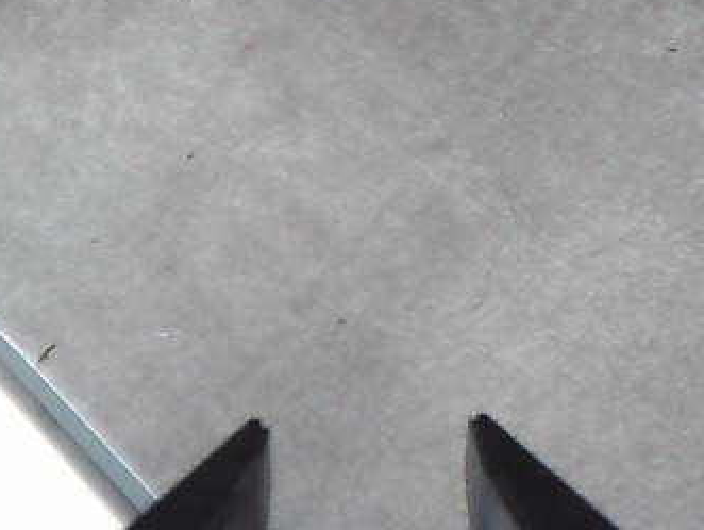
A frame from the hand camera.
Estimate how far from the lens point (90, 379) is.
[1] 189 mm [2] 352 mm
2
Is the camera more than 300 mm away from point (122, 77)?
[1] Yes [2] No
1
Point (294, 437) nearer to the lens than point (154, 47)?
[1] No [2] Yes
2
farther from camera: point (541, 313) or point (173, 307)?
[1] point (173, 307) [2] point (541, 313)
1
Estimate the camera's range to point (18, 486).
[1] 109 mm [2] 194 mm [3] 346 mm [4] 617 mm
3
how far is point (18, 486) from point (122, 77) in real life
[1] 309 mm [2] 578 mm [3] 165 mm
3
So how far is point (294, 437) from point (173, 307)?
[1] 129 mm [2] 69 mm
2
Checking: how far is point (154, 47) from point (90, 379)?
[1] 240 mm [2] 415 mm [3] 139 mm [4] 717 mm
3
